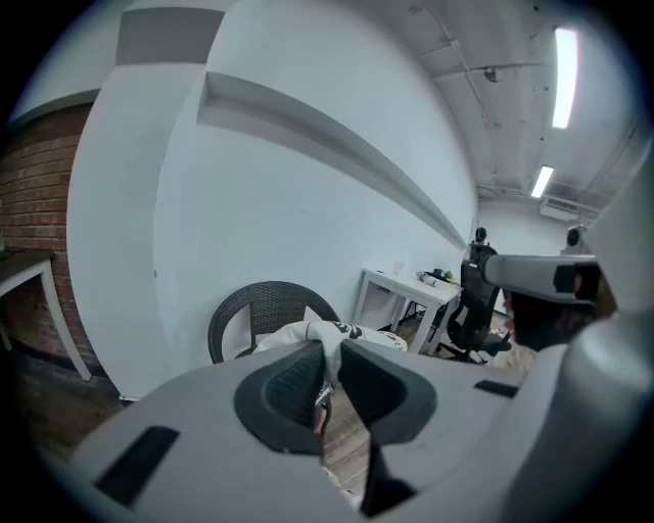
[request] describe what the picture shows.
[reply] it's a wide fisheye view past a gripper's dark jaws toward a woven chair with white cloth by a white wall, with a table and office chair further back in the room.
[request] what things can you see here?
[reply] there's a gripper, a dark woven chair, some white cloth, a white table, an office chair, a brick wall and ceiling lights.
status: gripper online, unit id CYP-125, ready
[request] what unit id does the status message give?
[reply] the unit id is CYP-125.
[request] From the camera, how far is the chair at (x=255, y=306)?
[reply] 67.6 cm
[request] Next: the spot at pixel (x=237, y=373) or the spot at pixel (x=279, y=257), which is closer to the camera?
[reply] the spot at pixel (x=237, y=373)
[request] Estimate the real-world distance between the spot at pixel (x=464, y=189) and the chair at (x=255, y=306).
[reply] 323.5 cm
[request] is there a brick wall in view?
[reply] yes, on the left side
